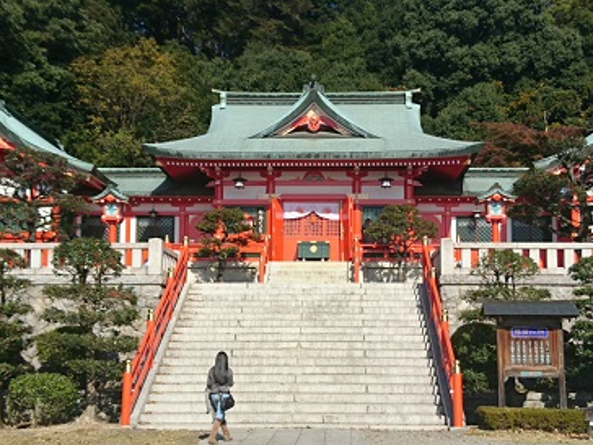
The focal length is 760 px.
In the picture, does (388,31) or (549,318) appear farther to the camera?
(388,31)

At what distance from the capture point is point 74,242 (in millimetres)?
15190

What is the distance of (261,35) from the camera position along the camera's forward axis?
4855 cm

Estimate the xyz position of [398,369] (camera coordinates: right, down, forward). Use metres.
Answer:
(1.94, 2.80, 14.45)

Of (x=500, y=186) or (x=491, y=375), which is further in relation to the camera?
(x=500, y=186)

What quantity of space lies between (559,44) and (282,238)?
27079 mm

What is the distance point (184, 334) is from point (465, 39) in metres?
34.4

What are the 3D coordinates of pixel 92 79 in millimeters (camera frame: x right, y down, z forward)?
(-10202, -7146, 38473)

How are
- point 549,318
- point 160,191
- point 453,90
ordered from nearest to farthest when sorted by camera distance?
point 549,318
point 160,191
point 453,90

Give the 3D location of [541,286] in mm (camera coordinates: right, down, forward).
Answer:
(5289, 1373, 16335)

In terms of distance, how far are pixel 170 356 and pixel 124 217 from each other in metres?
11.3

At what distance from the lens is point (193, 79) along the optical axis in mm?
42920

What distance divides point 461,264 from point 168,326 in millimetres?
6577

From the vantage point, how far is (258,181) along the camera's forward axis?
2413 centimetres

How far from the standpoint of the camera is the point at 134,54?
39257 mm

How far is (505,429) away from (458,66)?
3410 centimetres

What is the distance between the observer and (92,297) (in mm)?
14459

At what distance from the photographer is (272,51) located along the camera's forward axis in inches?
1702

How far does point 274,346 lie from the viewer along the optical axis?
15.4 metres

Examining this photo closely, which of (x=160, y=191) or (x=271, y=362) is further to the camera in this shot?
(x=160, y=191)

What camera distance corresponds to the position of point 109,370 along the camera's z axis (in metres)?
14.0

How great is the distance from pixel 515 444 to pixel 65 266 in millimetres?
9240

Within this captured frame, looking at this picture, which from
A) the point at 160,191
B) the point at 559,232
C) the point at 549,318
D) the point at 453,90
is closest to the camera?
the point at 549,318
